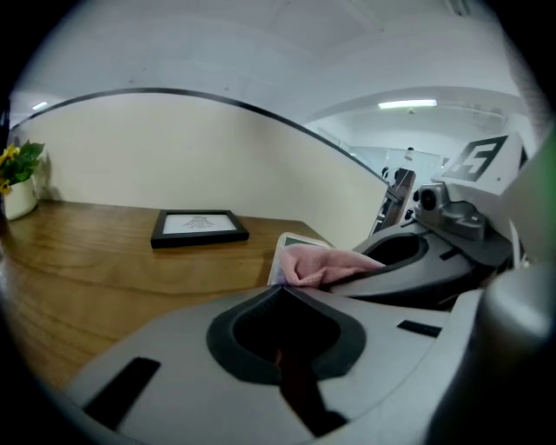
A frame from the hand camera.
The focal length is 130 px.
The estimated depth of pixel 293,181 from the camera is 35.8 cm.
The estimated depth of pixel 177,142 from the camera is 20.7 cm.
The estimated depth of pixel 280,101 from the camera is 286.0 cm.
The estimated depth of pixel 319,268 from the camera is 10.2 cm.
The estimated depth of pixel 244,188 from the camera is 31.0 cm.
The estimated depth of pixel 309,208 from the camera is 42.0 cm.
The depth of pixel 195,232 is 18.5 cm.
